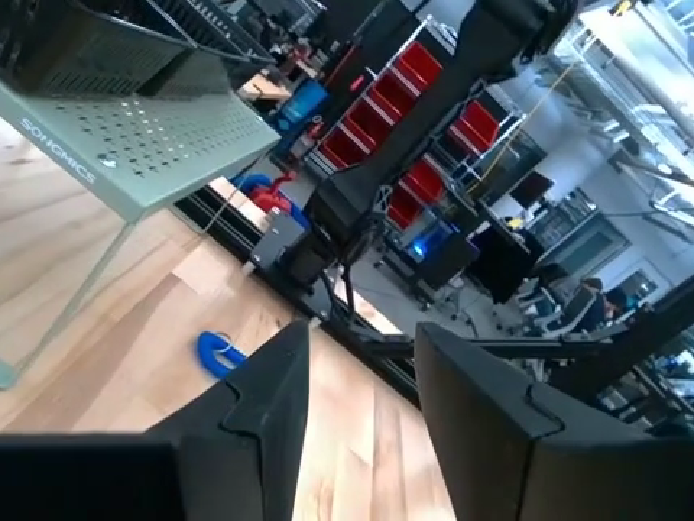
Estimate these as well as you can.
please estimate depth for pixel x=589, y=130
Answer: 4.12m
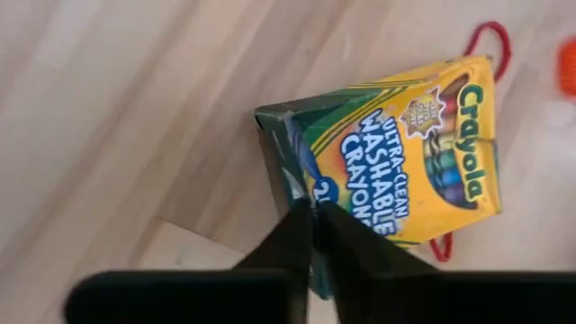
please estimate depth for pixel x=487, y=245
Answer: 0.17m
